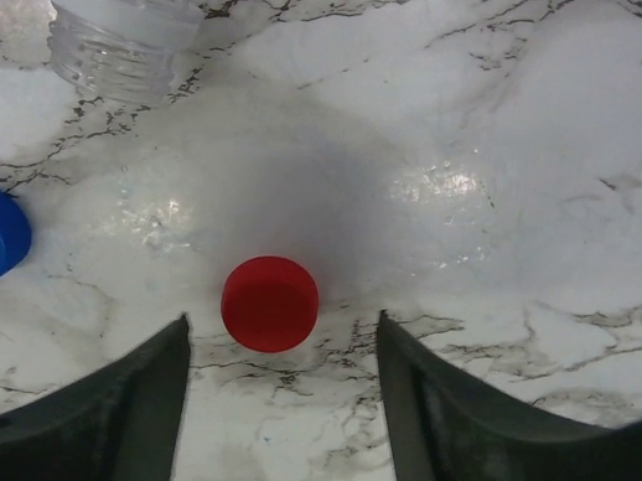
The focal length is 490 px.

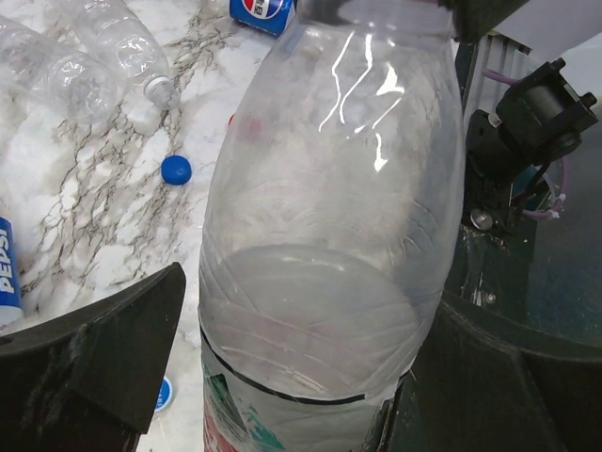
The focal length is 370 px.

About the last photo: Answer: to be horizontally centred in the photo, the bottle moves right.
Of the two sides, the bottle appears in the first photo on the left.
